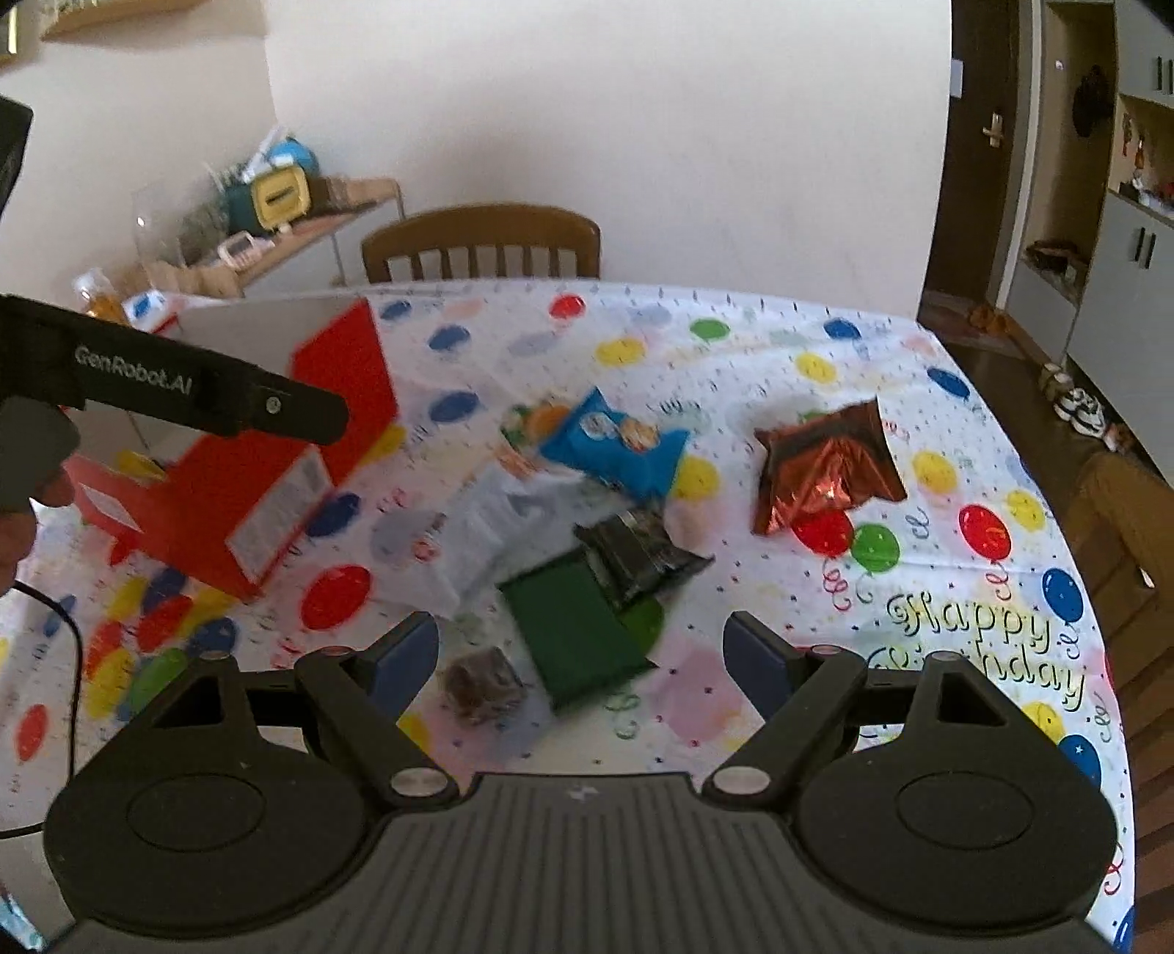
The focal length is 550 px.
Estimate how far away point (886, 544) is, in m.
0.30
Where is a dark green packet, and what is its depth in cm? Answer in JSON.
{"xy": [585, 654], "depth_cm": 25.2}
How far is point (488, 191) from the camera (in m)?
1.12
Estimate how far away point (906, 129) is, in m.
0.82
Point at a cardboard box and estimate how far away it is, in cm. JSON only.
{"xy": [218, 508], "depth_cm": 25.7}
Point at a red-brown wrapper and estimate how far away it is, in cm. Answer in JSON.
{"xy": [833, 461], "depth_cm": 28.6}
